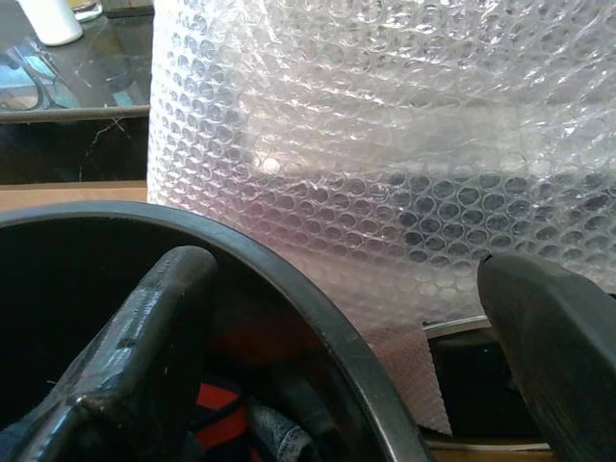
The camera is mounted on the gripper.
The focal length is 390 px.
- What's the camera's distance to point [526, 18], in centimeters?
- Around 11.0 centimeters
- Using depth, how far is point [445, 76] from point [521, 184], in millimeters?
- Around 48 millimeters
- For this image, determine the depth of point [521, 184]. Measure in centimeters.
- Around 13.7 centimeters
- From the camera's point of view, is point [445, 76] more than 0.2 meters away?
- No
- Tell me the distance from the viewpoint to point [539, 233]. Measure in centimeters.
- Around 14.6 centimeters
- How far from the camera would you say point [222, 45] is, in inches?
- Around 5.9 inches
